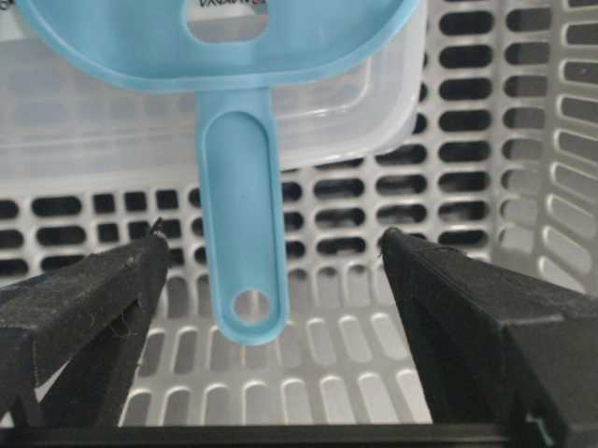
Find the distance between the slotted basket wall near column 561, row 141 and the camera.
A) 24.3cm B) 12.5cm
A)

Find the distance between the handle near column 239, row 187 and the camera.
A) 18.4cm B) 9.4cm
A)

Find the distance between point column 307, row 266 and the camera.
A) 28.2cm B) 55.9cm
A)

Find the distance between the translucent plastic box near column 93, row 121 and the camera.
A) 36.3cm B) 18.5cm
B)

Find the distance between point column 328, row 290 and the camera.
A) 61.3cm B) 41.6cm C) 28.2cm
C)

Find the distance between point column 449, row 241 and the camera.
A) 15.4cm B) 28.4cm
B)

